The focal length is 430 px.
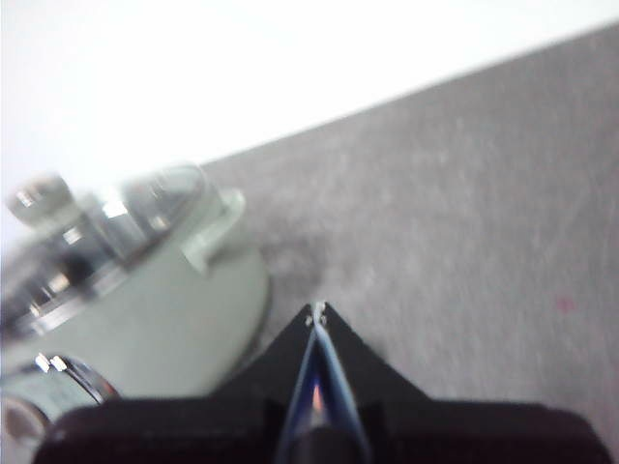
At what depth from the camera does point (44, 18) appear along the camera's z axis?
845 mm

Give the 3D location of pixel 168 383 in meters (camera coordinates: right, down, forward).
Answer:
(-0.106, 0.110, 0.314)

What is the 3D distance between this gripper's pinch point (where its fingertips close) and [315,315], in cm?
1.2

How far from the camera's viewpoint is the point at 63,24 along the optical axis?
2.774 ft

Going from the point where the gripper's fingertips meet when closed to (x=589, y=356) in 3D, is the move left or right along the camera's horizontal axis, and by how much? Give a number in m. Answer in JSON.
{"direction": "right", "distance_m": 0.158}

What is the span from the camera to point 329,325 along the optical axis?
112 mm

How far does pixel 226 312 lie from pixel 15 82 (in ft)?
3.066

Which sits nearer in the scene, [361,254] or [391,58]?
[361,254]

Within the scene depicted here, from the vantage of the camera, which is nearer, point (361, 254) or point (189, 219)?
point (189, 219)

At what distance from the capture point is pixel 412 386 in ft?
0.272

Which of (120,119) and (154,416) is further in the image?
(120,119)

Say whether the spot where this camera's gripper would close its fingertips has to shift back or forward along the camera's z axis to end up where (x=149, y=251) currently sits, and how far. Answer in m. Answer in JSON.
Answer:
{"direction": "forward", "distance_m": 0.165}

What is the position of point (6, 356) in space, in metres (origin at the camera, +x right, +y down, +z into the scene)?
(-0.197, 0.080, 0.277)

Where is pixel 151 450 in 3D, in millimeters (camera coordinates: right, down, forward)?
(-20, 27, 53)

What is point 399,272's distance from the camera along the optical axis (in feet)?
1.270

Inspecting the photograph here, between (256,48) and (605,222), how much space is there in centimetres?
64.5

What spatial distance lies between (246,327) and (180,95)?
26.35 inches

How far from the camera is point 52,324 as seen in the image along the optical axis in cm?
27.4

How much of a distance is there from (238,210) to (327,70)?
1.731ft

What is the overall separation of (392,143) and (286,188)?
168 mm

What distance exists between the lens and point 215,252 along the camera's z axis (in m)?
0.332

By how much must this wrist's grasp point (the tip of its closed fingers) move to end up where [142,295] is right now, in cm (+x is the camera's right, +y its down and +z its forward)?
(-11.8, 1.8, 16.1)

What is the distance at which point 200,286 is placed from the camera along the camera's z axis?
12.78 inches

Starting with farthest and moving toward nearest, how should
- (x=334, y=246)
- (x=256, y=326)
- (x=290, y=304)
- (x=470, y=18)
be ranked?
(x=470, y=18)
(x=334, y=246)
(x=290, y=304)
(x=256, y=326)

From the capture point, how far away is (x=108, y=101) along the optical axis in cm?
93.3

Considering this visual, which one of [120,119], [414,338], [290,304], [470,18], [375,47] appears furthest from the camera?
[120,119]

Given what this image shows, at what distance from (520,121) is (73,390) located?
517 mm
